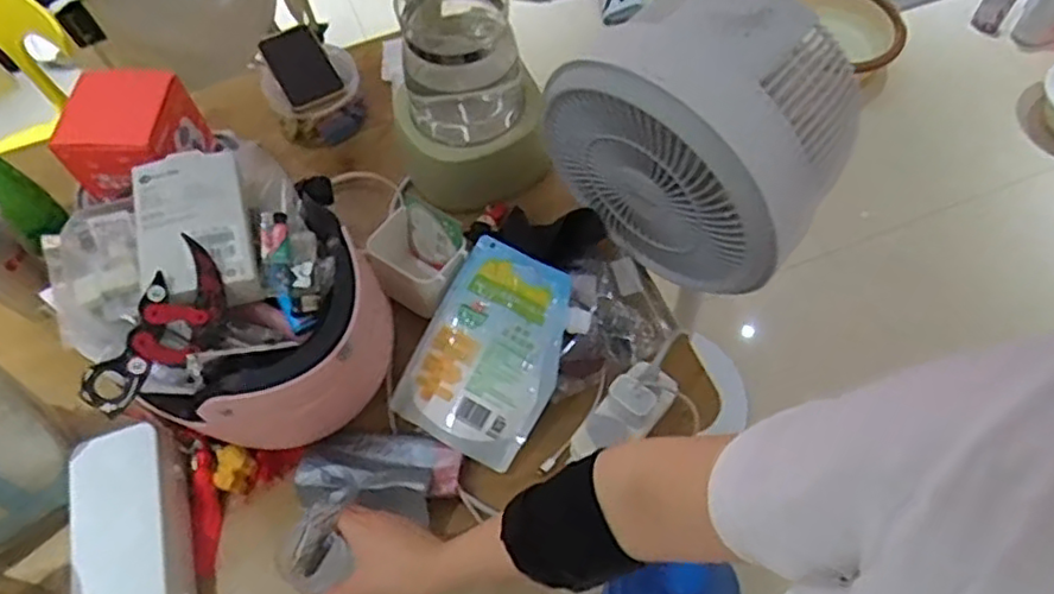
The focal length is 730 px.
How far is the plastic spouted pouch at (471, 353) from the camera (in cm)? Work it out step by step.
Edges: (541, 262), (445, 445)
Real size parallel to the image plane ≈ 21.3 cm
Apparent size = sqrt((541 - 445)^2 + (445 - 262)^2) = 207 px
Distance = focal length * real size / apparent size = 730 * 21.3 / 207 = 75.1 cm
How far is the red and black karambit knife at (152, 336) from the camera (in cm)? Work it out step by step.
Edges: (215, 261), (108, 417)
Real size parallel to the image plane ≈ 14.9 cm
Apparent size = sqrt((215 - 108)^2 + (417 - 261)^2) = 189 px
Distance = focal length * real size / apparent size = 730 * 14.9 / 189 = 57.6 cm
